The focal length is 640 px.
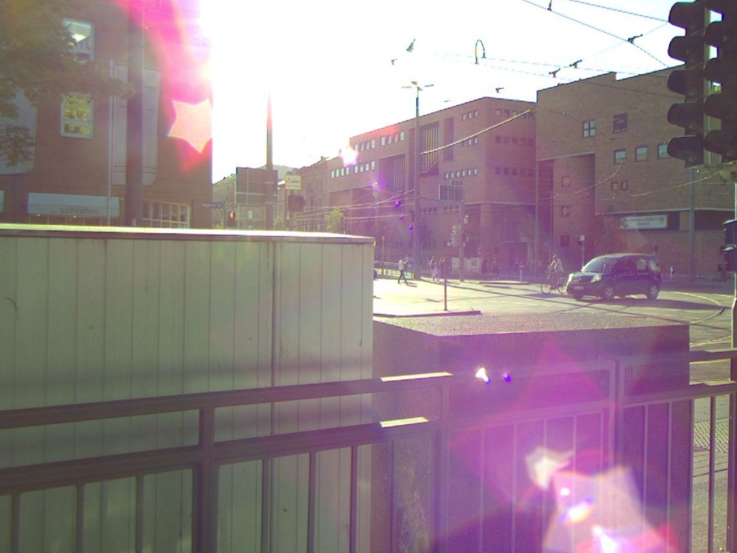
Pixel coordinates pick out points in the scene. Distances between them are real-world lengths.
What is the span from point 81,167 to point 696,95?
25593mm

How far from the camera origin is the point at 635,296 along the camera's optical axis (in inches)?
922

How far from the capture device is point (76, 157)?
26170 millimetres

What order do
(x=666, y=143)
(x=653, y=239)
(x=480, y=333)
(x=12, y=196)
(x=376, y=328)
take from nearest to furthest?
(x=666, y=143), (x=480, y=333), (x=376, y=328), (x=12, y=196), (x=653, y=239)

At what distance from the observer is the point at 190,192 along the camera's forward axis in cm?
2795

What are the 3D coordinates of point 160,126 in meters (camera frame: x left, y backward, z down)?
(8.58, -27.32, -5.98)

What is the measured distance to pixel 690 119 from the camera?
4.94 meters

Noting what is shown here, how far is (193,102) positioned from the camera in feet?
91.3

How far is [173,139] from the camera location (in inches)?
1086

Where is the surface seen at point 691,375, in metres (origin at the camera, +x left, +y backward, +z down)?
(-4.28, -8.23, 1.26)

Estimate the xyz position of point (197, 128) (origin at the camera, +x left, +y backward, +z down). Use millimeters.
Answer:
(7221, -27930, -6085)

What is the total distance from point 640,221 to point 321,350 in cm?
6137

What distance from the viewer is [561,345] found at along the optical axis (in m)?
10.9

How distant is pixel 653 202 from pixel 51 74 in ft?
199

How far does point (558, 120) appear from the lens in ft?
238

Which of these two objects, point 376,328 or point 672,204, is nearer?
point 376,328

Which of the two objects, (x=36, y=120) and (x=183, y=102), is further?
(x=183, y=102)

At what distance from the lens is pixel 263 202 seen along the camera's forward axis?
33.0 m

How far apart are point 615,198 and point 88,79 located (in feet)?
203

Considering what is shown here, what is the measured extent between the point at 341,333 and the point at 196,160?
17713mm

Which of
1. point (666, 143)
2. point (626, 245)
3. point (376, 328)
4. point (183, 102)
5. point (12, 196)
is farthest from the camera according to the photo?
point (626, 245)

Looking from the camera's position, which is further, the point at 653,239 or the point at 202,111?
the point at 653,239

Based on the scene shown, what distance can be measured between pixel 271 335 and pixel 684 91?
895cm
